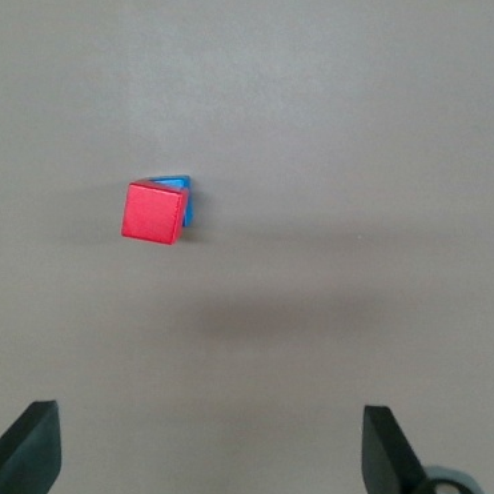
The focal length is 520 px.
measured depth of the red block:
45.8 cm.
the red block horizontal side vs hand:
Left.
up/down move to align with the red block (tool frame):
Up: 4.1 cm.
